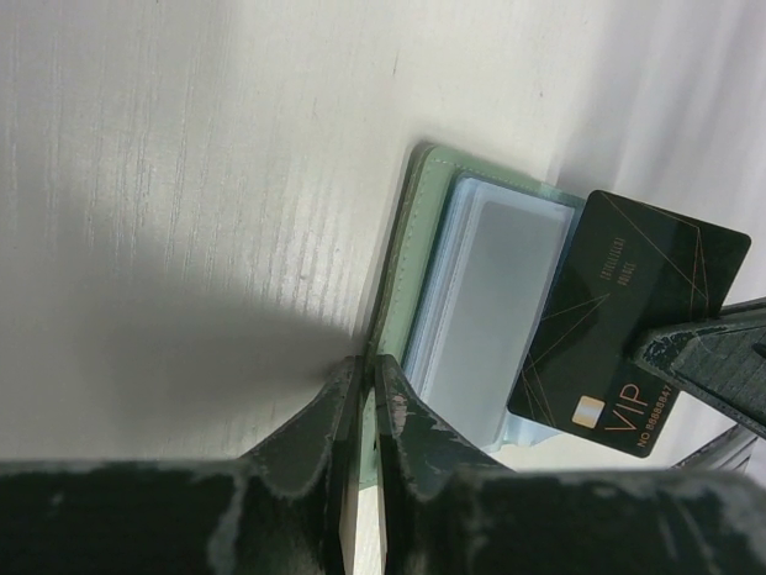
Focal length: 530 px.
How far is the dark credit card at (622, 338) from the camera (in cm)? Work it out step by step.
True span ≈ 8.1 cm
Edge pixels: (584, 437), (672, 212)
Span in pixels = √((672 − 584)² + (437 − 212)²) = 242 px
Depth = focal length × true span ÷ span in pixels = 530 × 8.1 ÷ 242 = 17.7 cm
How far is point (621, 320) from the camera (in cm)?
17.9
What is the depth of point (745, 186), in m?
0.33
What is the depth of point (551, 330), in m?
0.18
